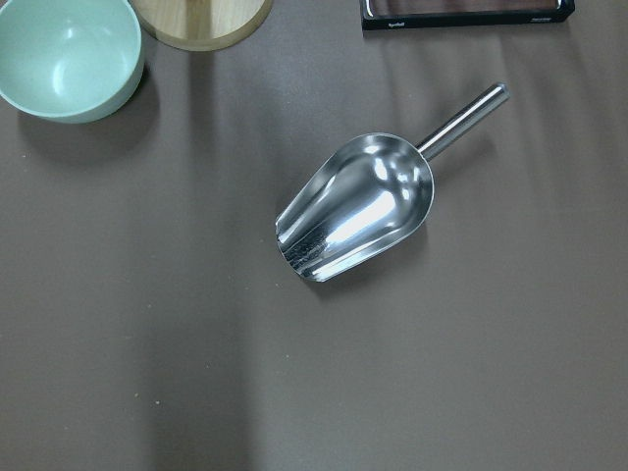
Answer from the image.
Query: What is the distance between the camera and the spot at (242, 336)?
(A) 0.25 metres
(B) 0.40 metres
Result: (B) 0.40 metres
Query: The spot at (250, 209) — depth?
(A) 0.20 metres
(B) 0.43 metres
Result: (B) 0.43 metres
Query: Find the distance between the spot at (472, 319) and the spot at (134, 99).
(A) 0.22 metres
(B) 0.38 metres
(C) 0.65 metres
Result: (B) 0.38 metres
